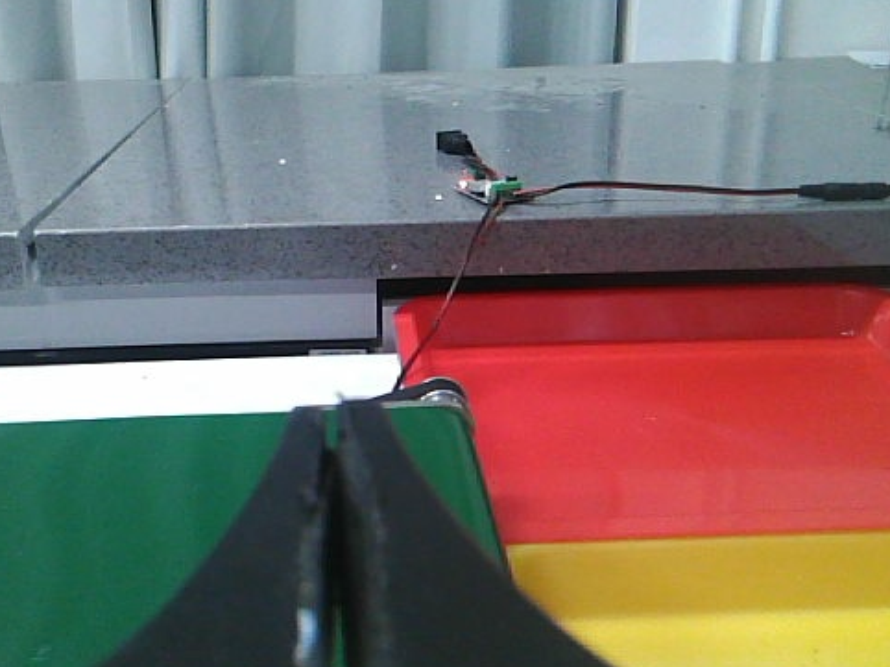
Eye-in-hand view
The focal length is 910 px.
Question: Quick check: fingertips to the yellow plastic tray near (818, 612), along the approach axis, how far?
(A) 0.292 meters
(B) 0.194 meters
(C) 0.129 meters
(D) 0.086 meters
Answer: (B) 0.194 meters

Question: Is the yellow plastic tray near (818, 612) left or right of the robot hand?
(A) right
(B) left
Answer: (A) right

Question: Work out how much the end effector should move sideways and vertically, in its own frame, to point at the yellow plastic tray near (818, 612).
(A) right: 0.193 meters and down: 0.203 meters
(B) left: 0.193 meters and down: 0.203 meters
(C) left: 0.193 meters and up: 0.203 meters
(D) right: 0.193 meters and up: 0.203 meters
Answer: (A) right: 0.193 meters and down: 0.203 meters

